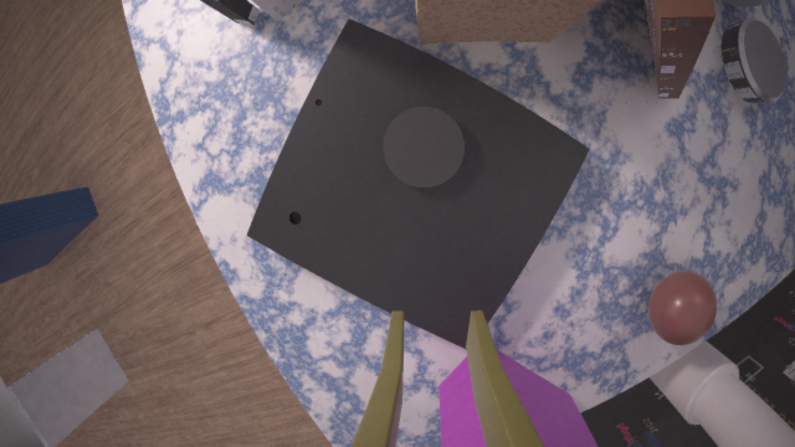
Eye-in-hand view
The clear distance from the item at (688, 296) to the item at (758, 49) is 0.18 metres.
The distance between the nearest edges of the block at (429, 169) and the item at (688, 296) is 0.12 metres.
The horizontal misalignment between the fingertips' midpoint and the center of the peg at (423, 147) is 0.07 metres.
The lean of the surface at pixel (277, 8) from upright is 0 deg.
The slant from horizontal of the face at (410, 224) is 0 deg.
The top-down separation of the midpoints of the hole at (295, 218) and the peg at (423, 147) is 0.11 metres.
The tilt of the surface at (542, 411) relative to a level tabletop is 90 deg.
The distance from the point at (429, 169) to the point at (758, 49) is 0.34 metres.
